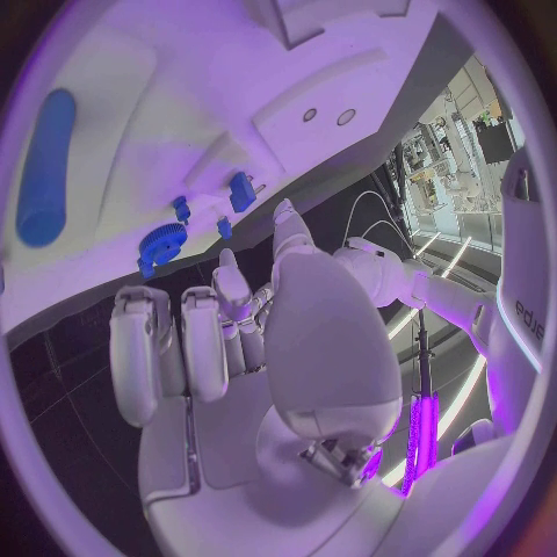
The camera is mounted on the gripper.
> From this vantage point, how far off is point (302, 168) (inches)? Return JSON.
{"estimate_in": 7.9}
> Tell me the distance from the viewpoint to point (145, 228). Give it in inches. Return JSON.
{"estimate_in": 4.7}
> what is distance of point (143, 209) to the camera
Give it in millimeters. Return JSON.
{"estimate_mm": 98}
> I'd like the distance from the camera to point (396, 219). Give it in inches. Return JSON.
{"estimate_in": 21.5}
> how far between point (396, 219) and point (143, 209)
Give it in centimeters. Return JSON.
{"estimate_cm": 80.8}
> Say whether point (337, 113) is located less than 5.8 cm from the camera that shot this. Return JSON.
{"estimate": false}
